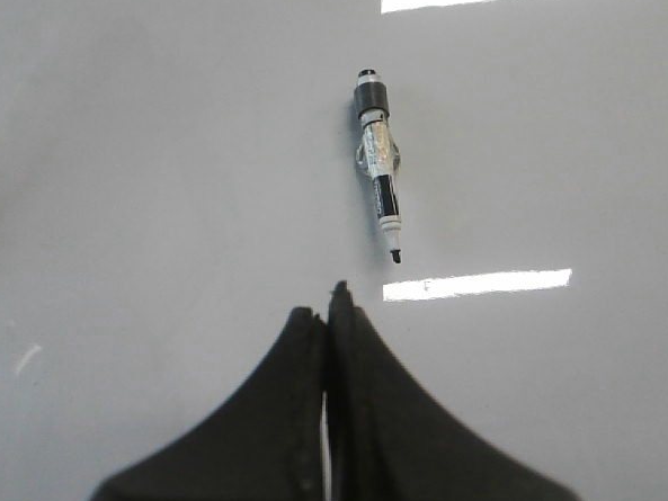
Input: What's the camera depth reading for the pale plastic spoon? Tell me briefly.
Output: I can't find the pale plastic spoon in this picture.
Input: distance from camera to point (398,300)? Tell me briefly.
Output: Approximately 37.5 centimetres.
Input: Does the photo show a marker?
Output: yes
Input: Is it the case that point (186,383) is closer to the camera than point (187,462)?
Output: no
